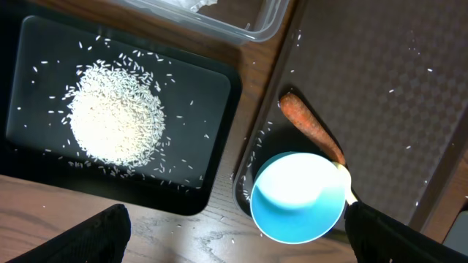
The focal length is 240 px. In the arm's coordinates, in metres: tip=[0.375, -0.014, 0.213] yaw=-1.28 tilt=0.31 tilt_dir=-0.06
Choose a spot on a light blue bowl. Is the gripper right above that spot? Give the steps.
Light blue bowl: pixel (297, 192)
Going straight down, the gripper lands at: (216, 130)
Offset right in the picture ≈ 0.113 m
Offset up in the picture ≈ -0.088 m
Picture right, in the arm's axes = (cos(yaw), sin(yaw)) = (cos(-1.28), sin(-1.28)) = (0.287, -0.958)
Picture up, in the arm's axes = (-sin(yaw), cos(yaw)) = (0.958, 0.287)
Move = offset right × picture right + offset up × picture up = 0.113 × (0.287, -0.958) + (-0.088) × (0.958, 0.287) = (-0.052, -0.134) m
Goal = tip + move = (0.375, -0.014) + (-0.052, -0.134) = (0.323, -0.148) m
Length of the move = √((-0.052)² + (-0.134)²) = 0.144 m
Lined up (within 0.02 m)? 0.144 ≥ 0.02, so no
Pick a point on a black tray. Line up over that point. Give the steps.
Black tray: pixel (42, 40)
Going straight down, the gripper lands at: (216, 130)
Offset right in the picture ≈ -0.201 m
Offset up in the picture ≈ 0.107 m
Picture right, in the arm's axes = (cos(yaw), sin(yaw)) = (cos(-1.28), sin(-1.28)) = (0.287, -0.958)
Picture up, in the arm's axes = (-sin(yaw), cos(yaw)) = (0.958, 0.287)
Move = offset right × picture right + offset up × picture up = -0.201 × (0.287, -0.958) + 0.107 × (0.958, 0.287) = (0.045, 0.223) m
Goal = tip + move = (0.375, -0.014) + (0.045, 0.223) = (0.420, 0.209) m
Length of the move = √(0.045² + 0.223²) = 0.227 m
Already lined up (within 0.02 m)? 0.227 ≥ 0.02, so no
